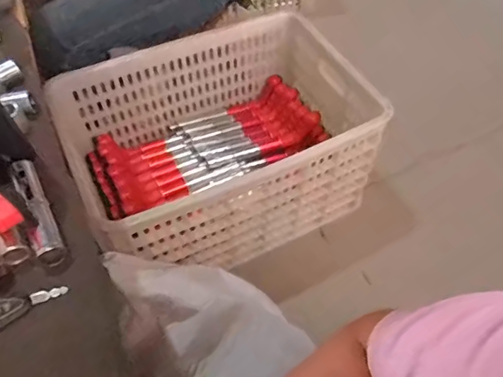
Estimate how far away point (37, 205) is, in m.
0.450
